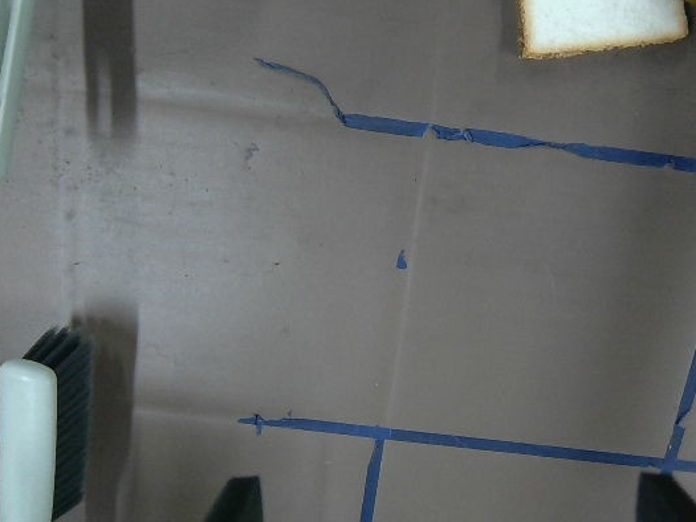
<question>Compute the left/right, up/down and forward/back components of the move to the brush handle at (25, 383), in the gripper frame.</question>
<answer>The gripper should go 26.6 cm to the left, 4.9 cm down and 25.0 cm forward.</answer>
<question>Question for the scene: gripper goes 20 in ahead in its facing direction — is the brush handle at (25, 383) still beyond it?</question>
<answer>no</answer>
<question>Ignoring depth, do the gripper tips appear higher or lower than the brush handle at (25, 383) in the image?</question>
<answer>The gripper tips are lower in the image.</answer>
